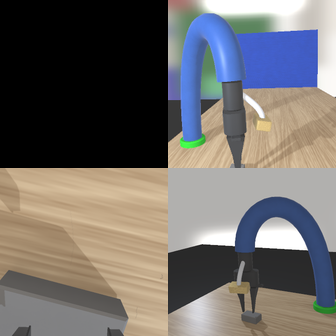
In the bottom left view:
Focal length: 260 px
> Camera-to-surface at (63, 230) range?
That's 5.2 inches.
> I want to know how far the block seen at (52, 309) is from the camera.
I'd say 4.6 inches.
> Find the distance between the surface at (16, 263) and the camera.
Somewhere near 5.3 inches.
> camera to the surface at (61, 321) distance pls
Approximately 4.6 inches.
